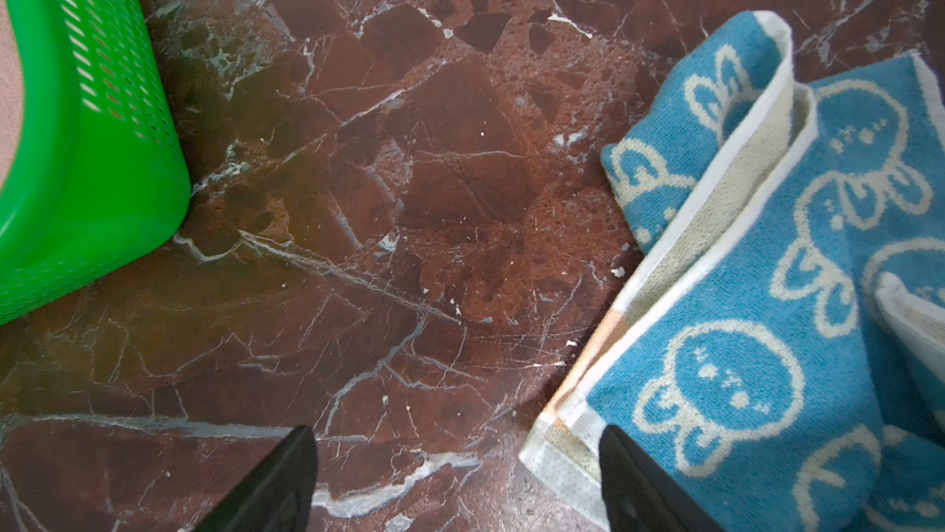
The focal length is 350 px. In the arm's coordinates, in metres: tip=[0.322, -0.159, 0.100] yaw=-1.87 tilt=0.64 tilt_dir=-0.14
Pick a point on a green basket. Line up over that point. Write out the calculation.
Green basket: at (92, 199)
Going straight down, the gripper lands at: (475, 380)
Offset right in the image ≈ -0.156 m
Offset up in the image ≈ 0.078 m
Image right, in the arm's axes = (cos(yaw), sin(yaw)) = (cos(-1.87), sin(-1.87)) = (-0.295, -0.956)
Image up, in the arm's axes = (-sin(yaw), cos(yaw)) = (0.956, -0.295)
Move = offset right * image right + offset up * image up = -0.156 * (-0.295, -0.956) + 0.078 * (0.956, -0.295) = (0.121, 0.126) m
Target = tip + move = (0.322, -0.159) + (0.121, 0.126) = (0.443, -0.033) m
Length of the move = sqrt(0.121^2 + 0.126^2) = 0.175 m
Lined up before the move (within 0.02 m)? 0.175 >= 0.02, so no
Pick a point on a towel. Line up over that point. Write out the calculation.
Towel: at (768, 364)
Going straight down, the gripper lands at: (475, 380)
Offset right in the image ≈ 0.125 m
Offset up in the image ≈ 0.012 m
Image right, in the arm's axes = (cos(yaw), sin(yaw)) = (cos(-1.87), sin(-1.87)) = (-0.295, -0.956)
Image up, in the arm's axes = (-sin(yaw), cos(yaw)) = (0.956, -0.295)
Move = offset right * image right + offset up * image up = 0.125 * (-0.295, -0.956) + 0.012 * (0.956, -0.295) = (-0.025, -0.123) m
Target = tip + move = (0.322, -0.159) + (-0.025, -0.123) = (0.297, -0.282) m
Length of the move = sqrt((-0.025)^2 + (-0.123)^2) = 0.126 m
Lined up before the move (within 0.02 m)? 0.126 >= 0.02, so no
